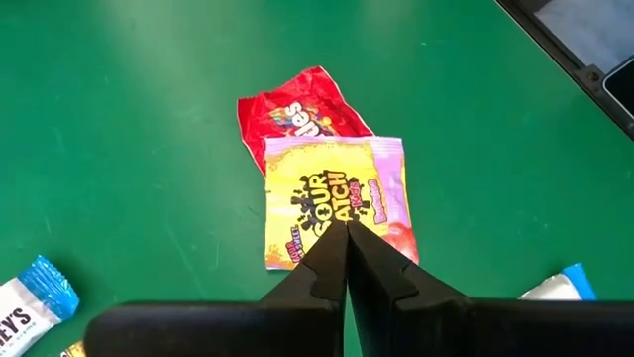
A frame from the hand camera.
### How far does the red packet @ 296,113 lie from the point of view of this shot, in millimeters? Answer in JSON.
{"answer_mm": 196}

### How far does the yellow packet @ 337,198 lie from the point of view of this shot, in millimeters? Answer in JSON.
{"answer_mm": 171}

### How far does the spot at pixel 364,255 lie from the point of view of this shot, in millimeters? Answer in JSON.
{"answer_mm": 79}

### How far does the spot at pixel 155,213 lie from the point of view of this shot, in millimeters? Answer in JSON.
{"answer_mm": 168}

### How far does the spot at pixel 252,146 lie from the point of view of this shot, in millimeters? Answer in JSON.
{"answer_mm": 187}

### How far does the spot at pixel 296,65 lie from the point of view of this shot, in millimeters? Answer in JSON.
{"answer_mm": 217}

